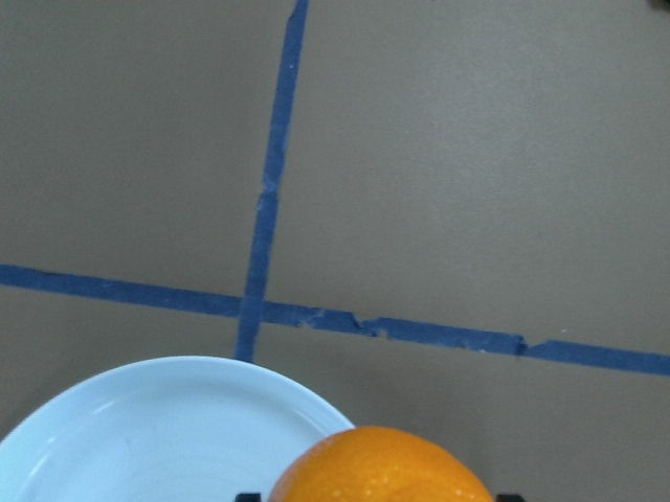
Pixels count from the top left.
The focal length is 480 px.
### Length of the straight line joining pixel [201, 137] and pixel [298, 168]? In inches, please.
Roughly 2.0 in.

### the depth at pixel [101, 303]? In inches, please.
Roughly 8.8 in.

### What's the range from the camera to pixel [619, 176]? In inches, please.
Roughly 9.8 in.

### From where this photo was taken, how far away is pixel [201, 137]? In inches, please.
Roughly 9.6 in.

### Work out how far pixel [340, 24] is from the camera's viewpoint. In inches, please.
Roughly 10.4 in.

